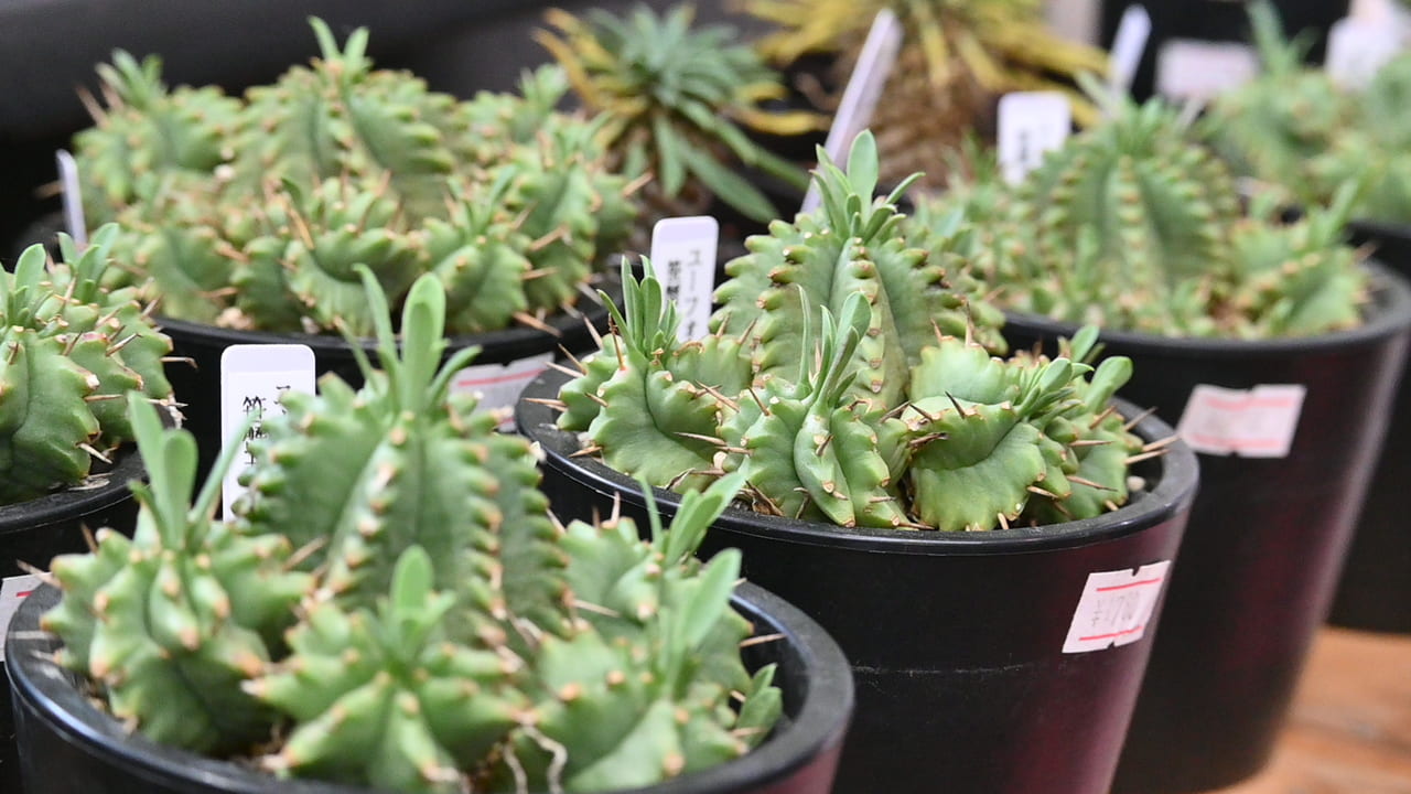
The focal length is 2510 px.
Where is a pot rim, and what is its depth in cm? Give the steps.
Pixel: (882, 540)
Opposite edges: (520, 432), (1182, 512)
Size in pixels = sqrt((1182 - 520)^2 + (512 - 432)^2) = 667 px
Physical size: about 12.5 cm
Distance from the camera = focal length * physical size / size in pixels = 2510 * 12.5 / 667 = 47.0 cm
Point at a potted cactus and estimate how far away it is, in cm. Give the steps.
Pixel: (351, 202)
Opposite edges: (84, 199), (629, 224)
Size in pixels = sqrt((629 - 84)^2 + (224 - 199)^2) = 546 px
Physical size: about 12.8 cm
Distance from the camera = focal length * physical size / size in pixels = 2510 * 12.8 / 546 = 58.8 cm
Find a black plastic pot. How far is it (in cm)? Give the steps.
Pixel: (341, 360)
Opposite edges: (171, 381), (603, 325)
Size in pixels = sqrt((603 - 171)^2 + (381 - 325)^2) = 436 px
Physical size: about 9.5 cm
Distance from the camera = focal length * physical size / size in pixels = 2510 * 9.5 / 436 = 54.7 cm
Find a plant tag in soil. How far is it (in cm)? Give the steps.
Pixel: (861, 92)
Opposite edges: (809, 211), (895, 14)
Size in pixels = sqrt((895 - 809)^2 + (211 - 14)^2) = 215 px
Physical size: about 5.7 cm
Distance from the camera = focal length * physical size / size in pixels = 2510 * 5.7 / 215 = 66.5 cm
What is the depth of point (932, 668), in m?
0.469
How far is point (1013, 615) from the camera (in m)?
0.468
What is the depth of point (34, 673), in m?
0.401
